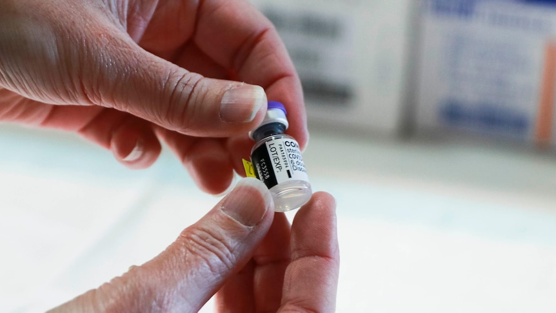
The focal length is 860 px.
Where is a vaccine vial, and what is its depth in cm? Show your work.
Position in the image: (280, 161)
Edge pixels: (268, 101), (293, 208)
Size in the image = √((293 − 268)² + (208 − 101)²) = 110 px
True size ≈ 3.4 cm
Depth = focal length × true size ÷ size in the image = 860 × 3.4 ÷ 110 = 26.6 cm
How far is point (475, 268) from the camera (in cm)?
32.9
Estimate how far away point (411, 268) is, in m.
0.328
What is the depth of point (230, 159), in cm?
32.1
